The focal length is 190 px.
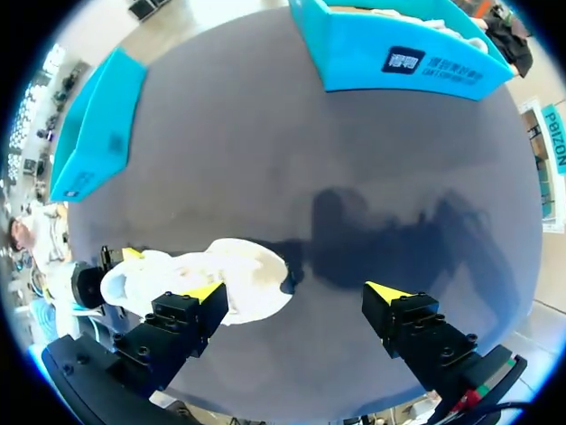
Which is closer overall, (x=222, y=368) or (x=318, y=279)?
(x=318, y=279)

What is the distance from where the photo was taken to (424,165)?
0.691 ft

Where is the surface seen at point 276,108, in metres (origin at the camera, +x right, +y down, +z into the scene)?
(-0.011, -0.151, 0.246)

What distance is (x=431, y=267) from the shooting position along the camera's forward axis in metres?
0.205

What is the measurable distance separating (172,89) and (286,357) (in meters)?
0.537

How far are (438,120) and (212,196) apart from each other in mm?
376

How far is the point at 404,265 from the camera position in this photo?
0.213 meters

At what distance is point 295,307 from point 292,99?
0.968 feet

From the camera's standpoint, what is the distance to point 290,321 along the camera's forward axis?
236 millimetres

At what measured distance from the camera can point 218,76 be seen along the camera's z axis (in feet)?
0.869

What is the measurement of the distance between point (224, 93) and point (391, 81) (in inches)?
10.37

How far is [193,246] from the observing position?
26.2 cm

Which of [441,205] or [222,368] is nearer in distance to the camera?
[441,205]

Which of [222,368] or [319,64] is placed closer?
[319,64]

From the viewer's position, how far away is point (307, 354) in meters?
0.231

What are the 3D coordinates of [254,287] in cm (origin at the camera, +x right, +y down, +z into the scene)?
(-2.9, 7.3, 17.7)

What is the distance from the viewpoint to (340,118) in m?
0.231

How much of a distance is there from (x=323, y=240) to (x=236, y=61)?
0.340 m

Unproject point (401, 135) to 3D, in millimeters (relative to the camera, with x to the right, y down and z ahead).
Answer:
(166, -112, 217)

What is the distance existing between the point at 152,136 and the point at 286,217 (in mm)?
306

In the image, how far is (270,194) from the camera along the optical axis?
0.244 metres
